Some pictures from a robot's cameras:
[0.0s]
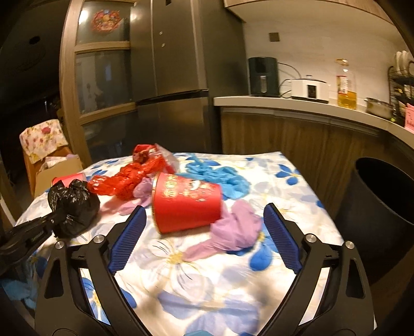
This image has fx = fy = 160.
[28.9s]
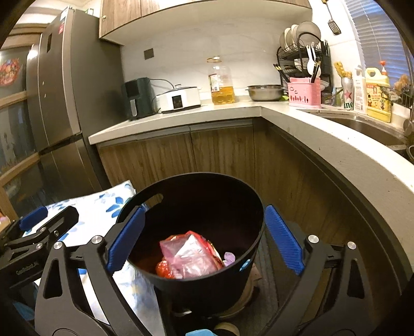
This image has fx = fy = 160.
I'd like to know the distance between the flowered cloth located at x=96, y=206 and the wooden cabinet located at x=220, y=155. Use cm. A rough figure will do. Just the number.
58
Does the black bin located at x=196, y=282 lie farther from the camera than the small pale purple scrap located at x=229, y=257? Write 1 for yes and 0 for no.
0
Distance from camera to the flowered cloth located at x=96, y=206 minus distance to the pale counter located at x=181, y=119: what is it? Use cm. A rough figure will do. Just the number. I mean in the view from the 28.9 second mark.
-30
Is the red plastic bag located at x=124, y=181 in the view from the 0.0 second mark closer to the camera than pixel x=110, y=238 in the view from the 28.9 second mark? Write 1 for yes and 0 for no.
0
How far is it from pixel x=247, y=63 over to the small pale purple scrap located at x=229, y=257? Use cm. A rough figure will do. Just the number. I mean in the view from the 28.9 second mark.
126
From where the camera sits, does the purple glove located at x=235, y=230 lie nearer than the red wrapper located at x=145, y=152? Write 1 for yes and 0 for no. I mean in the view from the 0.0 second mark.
1
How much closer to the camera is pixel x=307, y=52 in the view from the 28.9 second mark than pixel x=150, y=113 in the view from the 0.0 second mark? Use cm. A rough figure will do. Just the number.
51
